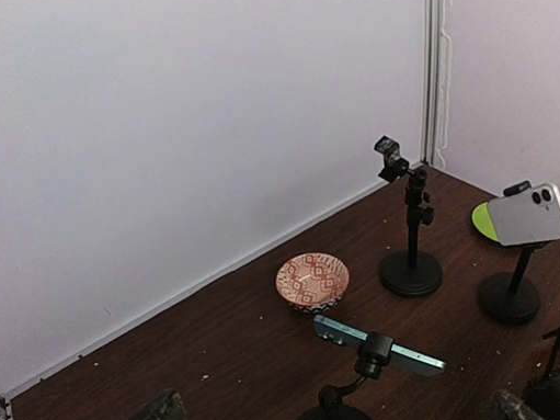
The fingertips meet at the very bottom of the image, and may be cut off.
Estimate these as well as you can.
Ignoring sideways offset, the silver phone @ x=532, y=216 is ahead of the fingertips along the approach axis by 13.0 in.
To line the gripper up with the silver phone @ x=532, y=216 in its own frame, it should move 9.9 in right and 3.0 in down.
